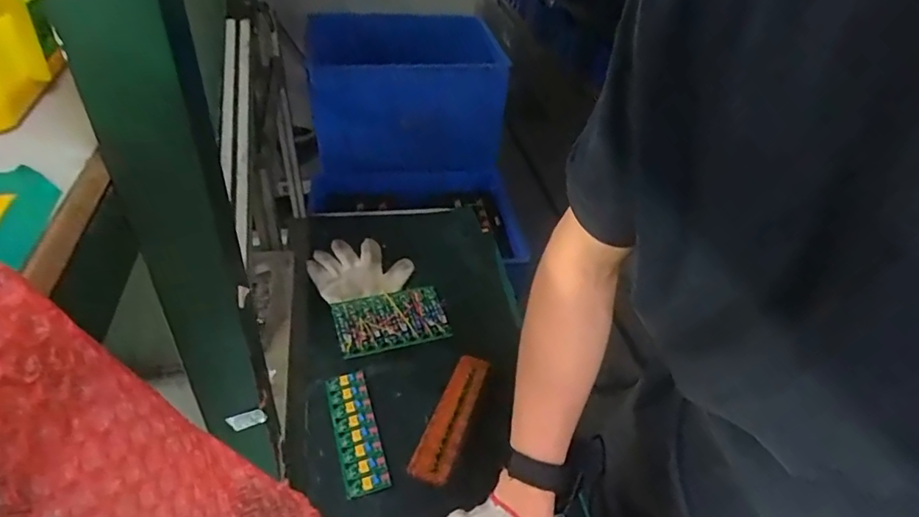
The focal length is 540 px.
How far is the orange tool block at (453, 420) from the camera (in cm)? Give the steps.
Edge pixels: (478, 358), (423, 482)
Physical size ≈ 17.1 cm
Size in pixels = sqrt((478 - 423)^2 + (482 - 358)^2) = 136 px
Distance from the camera = focal length * physical size / size in pixels = 540 * 17.1 / 136 = 67.9 cm
